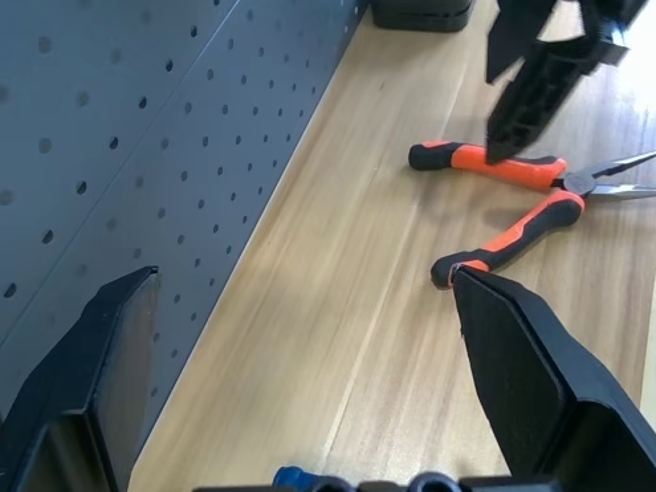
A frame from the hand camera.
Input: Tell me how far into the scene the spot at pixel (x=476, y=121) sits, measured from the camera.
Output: Its depth is about 38.0 centimetres.
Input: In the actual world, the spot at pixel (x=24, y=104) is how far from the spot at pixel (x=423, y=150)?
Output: I'd say 25.5 centimetres.
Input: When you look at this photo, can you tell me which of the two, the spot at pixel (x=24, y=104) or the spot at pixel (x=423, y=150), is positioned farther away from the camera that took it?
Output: the spot at pixel (x=423, y=150)
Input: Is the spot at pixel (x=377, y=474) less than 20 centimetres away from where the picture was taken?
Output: No.
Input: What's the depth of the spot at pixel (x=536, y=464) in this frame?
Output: Maybe 9.2 centimetres.
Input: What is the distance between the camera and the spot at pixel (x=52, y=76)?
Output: 18.2 centimetres or so.
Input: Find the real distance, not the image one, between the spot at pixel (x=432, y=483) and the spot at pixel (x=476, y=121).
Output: That's roughly 35.0 centimetres.
